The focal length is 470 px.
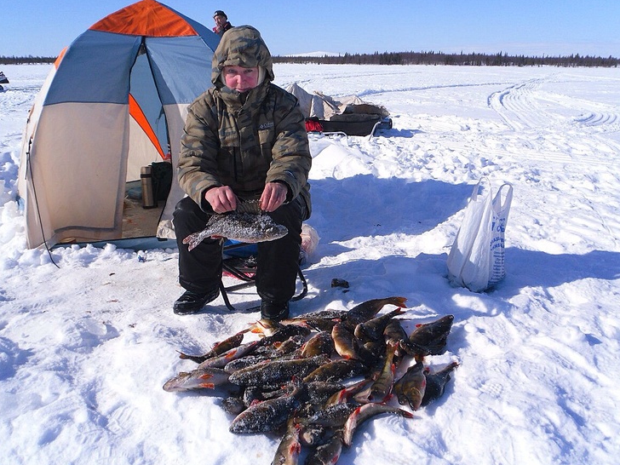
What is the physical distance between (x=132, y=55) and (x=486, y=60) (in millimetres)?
57948

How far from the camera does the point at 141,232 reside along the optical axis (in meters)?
5.36

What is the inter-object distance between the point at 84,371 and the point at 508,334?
2698 millimetres

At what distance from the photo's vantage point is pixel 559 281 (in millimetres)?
3914

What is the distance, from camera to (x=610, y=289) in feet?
12.3

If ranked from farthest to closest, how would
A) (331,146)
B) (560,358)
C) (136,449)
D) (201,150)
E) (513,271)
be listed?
(331,146) > (513,271) > (201,150) > (560,358) > (136,449)

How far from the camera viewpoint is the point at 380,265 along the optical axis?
4.29m

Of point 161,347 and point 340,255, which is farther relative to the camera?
point 340,255

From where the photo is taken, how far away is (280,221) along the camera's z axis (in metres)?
3.23

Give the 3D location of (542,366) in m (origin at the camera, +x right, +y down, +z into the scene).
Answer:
(1.36, 0.78, 2.78)

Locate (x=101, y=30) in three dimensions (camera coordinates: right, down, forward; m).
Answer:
(-2.10, -2.04, 4.71)

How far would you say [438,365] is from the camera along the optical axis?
113 inches

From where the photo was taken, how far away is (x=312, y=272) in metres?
4.31

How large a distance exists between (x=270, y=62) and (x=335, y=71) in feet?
108

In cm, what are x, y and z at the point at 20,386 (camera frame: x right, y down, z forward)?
(-162, 86, 260)

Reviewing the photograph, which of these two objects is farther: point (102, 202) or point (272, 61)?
point (102, 202)

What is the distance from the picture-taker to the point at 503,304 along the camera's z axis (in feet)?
11.5

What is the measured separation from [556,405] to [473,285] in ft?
4.46

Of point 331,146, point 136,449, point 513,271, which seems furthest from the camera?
point 331,146

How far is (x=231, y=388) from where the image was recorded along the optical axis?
8.92 feet

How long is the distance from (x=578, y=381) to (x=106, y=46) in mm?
4896

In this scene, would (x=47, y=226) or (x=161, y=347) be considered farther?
(x=47, y=226)

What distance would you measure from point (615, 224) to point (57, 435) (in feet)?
18.1
